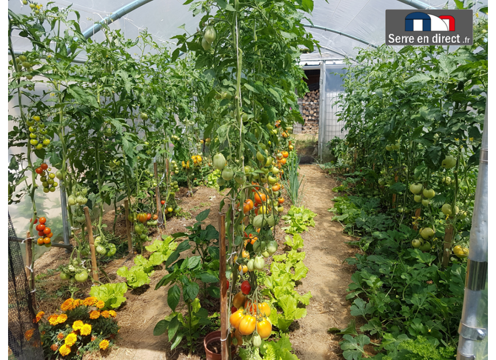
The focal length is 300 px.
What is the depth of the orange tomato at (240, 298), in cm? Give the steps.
Opposite edges: (244, 294), (233, 306)
Physical span ≈ 8.1 cm
Span in pixels = √((244 - 233)² + (306 - 294)²) = 16 px
Depth = focal length × physical span / span in pixels = 300 × 8.1 / 16 = 151.9 cm
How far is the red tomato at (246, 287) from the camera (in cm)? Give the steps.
Opposite edges: (246, 280), (246, 294)
Physical span ≈ 6.7 cm
Span in pixels = 294 - 280 = 14 px
Depth = focal length × physical span / span in pixels = 300 × 6.7 / 14 = 143.6 cm
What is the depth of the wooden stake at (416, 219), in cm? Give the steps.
Opposite edges: (419, 207), (415, 230)
Physical span ≈ 19.5 cm
Span in pixels = √((419 - 415)² + (230 - 207)²) = 23 px
Depth = focal length × physical span / span in pixels = 300 × 19.5 / 23 = 254.3 cm
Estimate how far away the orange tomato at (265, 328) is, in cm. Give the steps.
Opposite edges: (264, 317), (264, 339)
Physical span ≈ 10.4 cm
Span in pixels = 339 - 317 = 22 px
Depth = focal length × physical span / span in pixels = 300 × 10.4 / 22 = 141.8 cm
